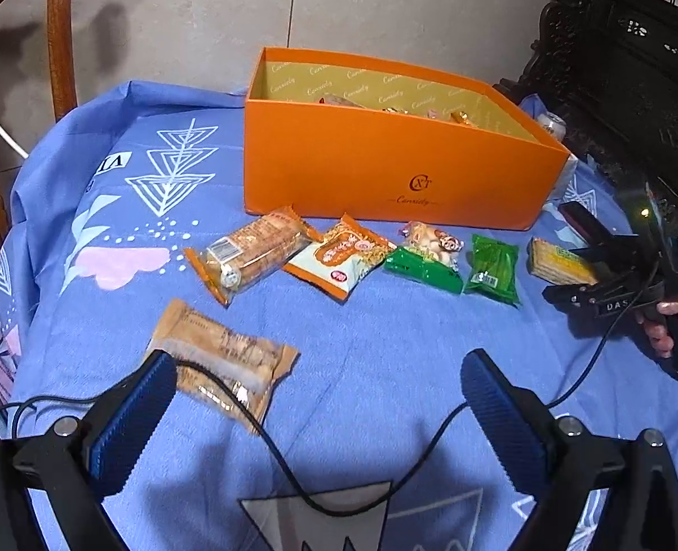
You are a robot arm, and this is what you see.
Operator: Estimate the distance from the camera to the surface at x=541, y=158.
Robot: ~299 mm
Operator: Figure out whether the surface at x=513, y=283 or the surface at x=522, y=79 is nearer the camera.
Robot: the surface at x=513, y=283
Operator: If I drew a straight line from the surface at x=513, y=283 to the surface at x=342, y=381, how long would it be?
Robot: ~180 mm
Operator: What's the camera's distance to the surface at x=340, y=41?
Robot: ~479 mm
